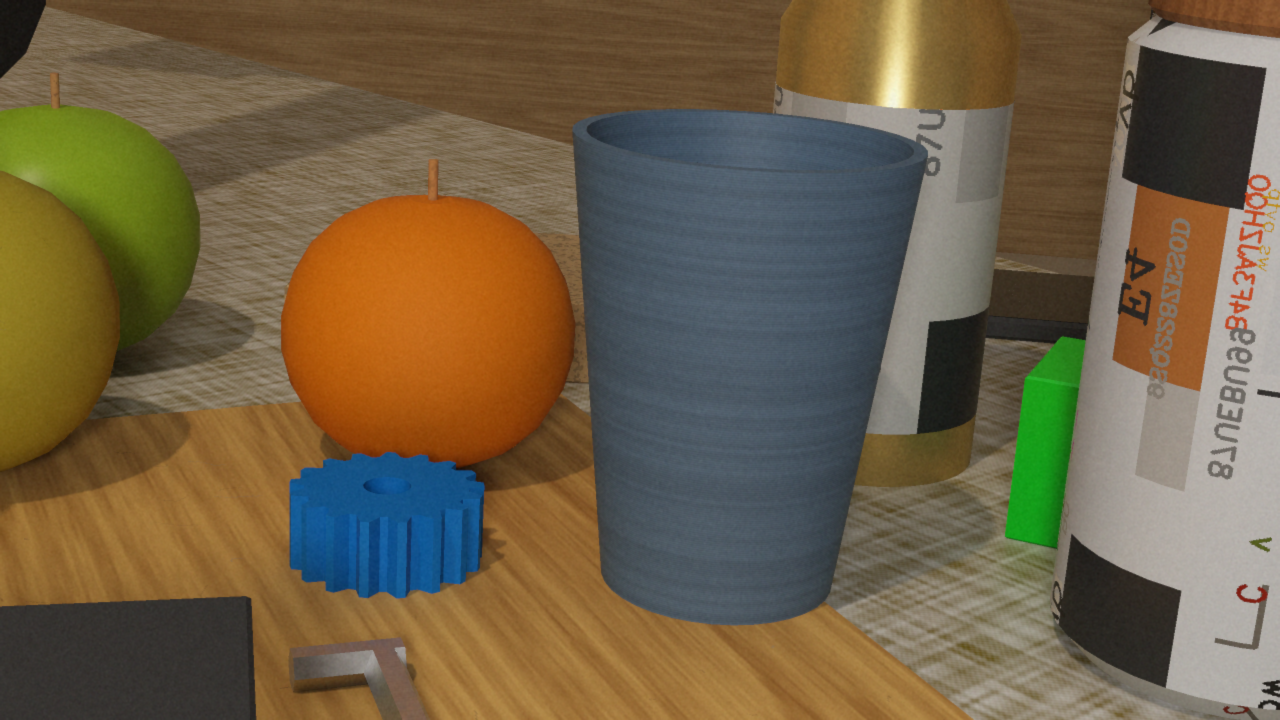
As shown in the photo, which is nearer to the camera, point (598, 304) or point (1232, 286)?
point (1232, 286)

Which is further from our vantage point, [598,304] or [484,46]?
[484,46]

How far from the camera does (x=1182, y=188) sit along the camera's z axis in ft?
1.078

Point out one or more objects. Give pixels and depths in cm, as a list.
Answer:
- cup [734,346]: 34.7 cm

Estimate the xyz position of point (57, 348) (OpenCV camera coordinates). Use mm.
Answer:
(-136, -3, 404)

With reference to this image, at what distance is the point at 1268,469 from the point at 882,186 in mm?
91

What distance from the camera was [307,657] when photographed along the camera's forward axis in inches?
13.08

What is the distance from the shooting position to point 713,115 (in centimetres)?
40.2

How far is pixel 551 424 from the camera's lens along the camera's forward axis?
49.2 centimetres

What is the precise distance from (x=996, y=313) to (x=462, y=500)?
0.946ft

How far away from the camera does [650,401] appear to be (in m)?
0.358

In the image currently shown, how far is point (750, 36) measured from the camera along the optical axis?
353.0 centimetres

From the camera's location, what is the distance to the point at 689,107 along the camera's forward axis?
3584mm

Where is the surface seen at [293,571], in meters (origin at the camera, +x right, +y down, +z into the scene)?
(-0.077, 0.047, 0.387)

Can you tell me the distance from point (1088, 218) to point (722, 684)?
3359mm

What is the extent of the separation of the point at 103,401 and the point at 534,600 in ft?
0.588

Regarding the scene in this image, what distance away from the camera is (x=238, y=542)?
40.0 cm

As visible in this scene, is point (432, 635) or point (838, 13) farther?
point (838, 13)
